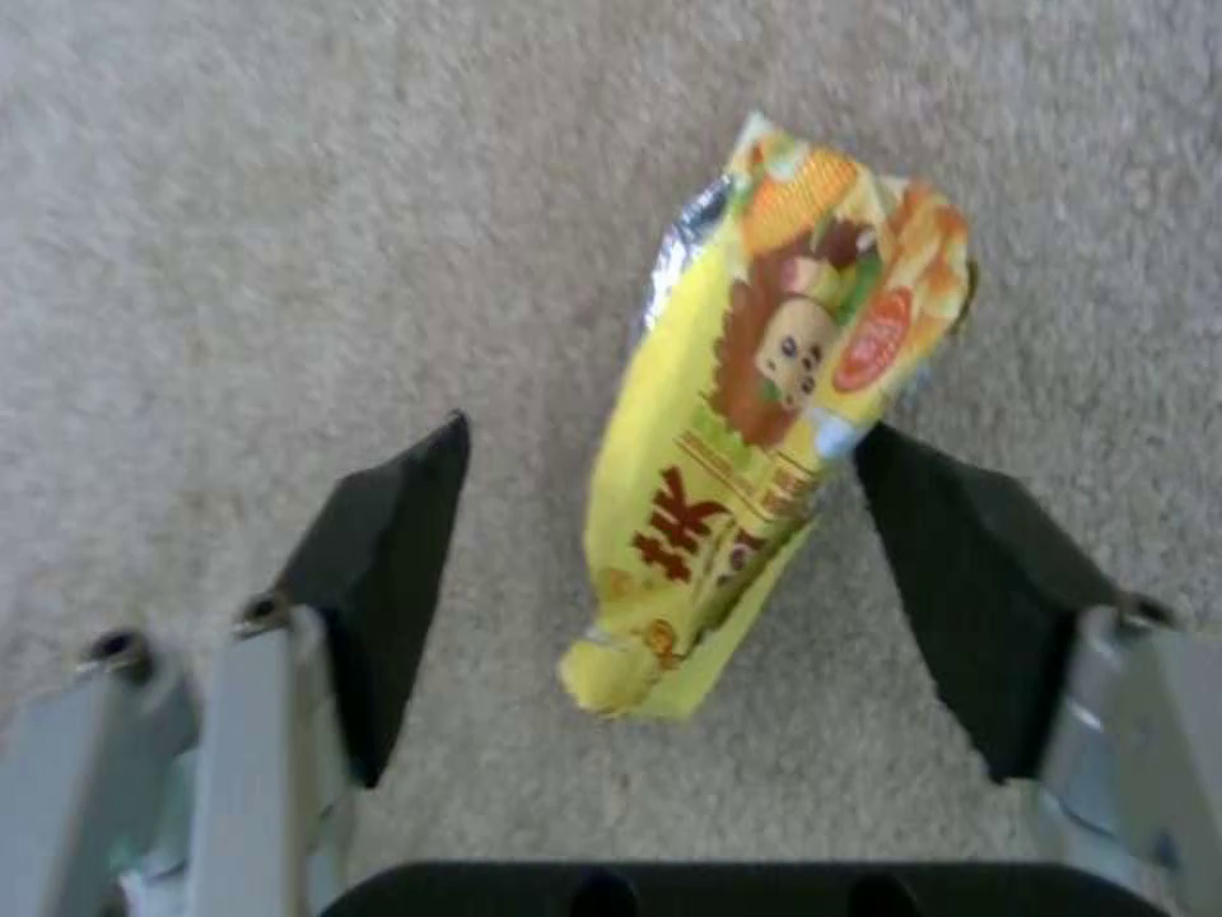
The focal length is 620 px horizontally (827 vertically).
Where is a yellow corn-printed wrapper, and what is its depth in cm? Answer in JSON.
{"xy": [825, 288], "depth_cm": 11.8}
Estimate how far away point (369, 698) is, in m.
0.088
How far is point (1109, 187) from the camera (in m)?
0.126
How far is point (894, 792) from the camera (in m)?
0.131
